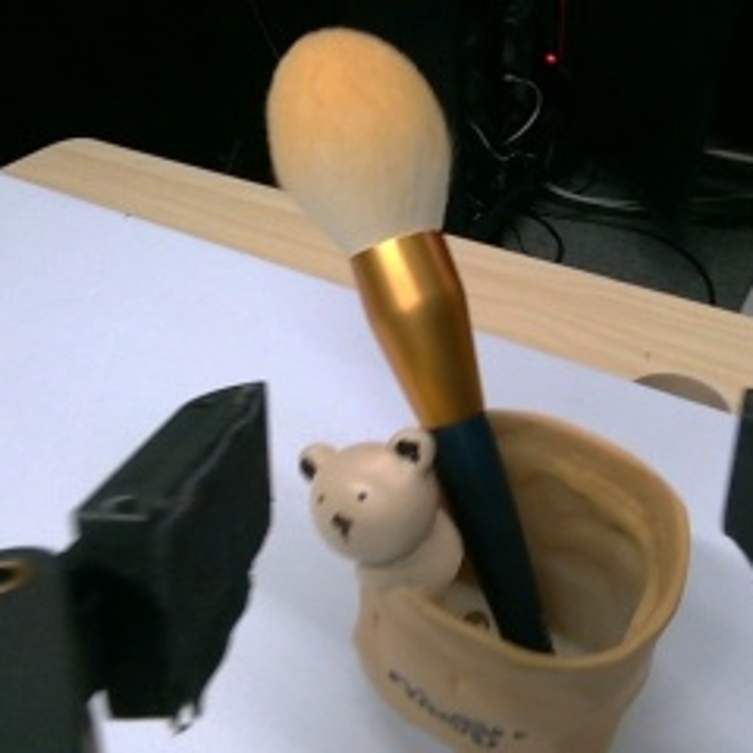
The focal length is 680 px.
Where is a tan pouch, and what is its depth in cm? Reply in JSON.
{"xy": [494, 698], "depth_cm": 15.0}
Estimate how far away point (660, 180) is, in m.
1.407
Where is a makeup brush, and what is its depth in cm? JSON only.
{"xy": [356, 127], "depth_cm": 15.0}
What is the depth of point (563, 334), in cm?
35.3
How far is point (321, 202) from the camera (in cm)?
15.8
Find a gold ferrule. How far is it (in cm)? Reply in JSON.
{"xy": [406, 277], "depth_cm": 16.0}
